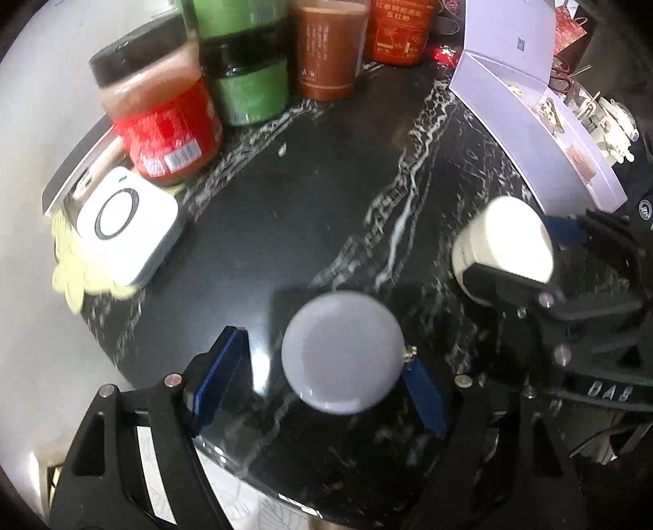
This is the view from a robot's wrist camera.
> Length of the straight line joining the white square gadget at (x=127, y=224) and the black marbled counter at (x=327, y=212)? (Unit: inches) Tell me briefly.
The distance is about 5.0 in.
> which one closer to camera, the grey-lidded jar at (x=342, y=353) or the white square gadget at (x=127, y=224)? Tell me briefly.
The grey-lidded jar, it seems.
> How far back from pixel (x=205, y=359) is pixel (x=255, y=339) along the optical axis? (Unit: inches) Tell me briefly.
Pixel (x=255, y=339) is farther by 1.6 in.
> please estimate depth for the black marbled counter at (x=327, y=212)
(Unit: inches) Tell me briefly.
I'd say 5.9 in.
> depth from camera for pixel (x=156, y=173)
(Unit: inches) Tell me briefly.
Close to 5.3 in.
